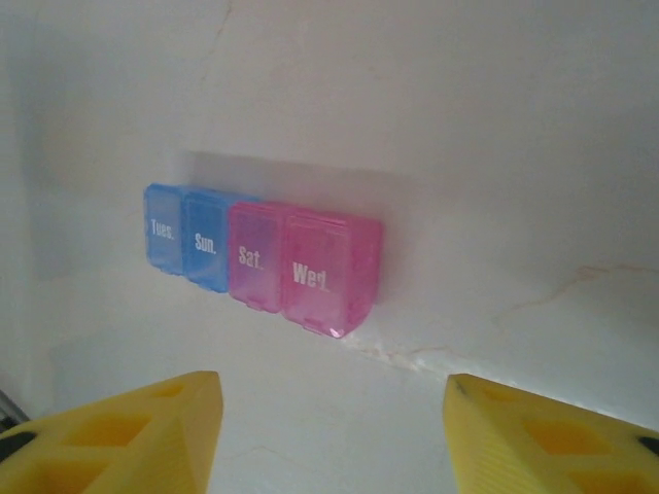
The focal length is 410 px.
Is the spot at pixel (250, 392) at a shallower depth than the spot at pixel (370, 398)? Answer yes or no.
no
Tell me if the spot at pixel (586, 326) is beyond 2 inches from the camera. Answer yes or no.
yes
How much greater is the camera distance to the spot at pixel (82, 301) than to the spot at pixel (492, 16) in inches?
7.5 inches
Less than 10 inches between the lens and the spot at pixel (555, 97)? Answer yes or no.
yes
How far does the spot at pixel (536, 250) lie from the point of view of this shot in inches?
4.5 inches
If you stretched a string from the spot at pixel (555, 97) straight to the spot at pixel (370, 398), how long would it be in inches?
4.8 inches
